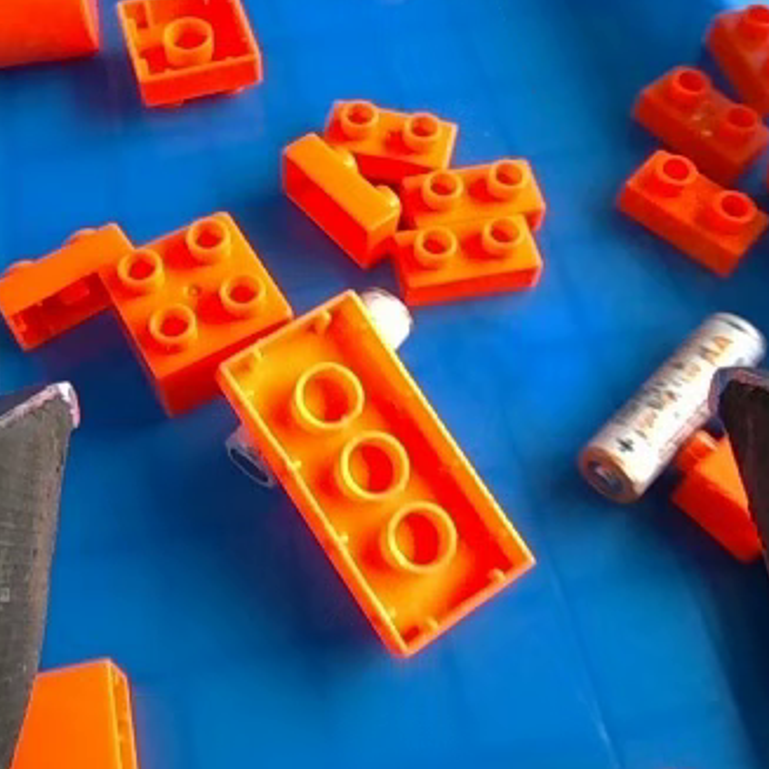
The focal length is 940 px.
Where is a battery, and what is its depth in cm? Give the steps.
Pixel: (624, 457)
Endpoints: (646, 381), (697, 427)
Size in the image = √((697 − 646)² + (427 − 381)²) = 69 px
Actual size ≈ 1.3 cm
Depth = focal length × actual size / size in the image = 940 × 1.3 / 69 = 17.7 cm
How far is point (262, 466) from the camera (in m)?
0.174
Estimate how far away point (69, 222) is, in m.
0.213
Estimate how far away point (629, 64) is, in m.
0.243
